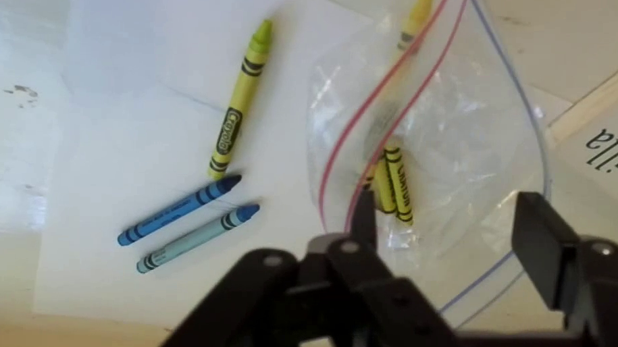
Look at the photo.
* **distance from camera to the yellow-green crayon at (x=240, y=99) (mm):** 213
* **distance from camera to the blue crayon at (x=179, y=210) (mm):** 265
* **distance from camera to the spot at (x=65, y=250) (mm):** 298
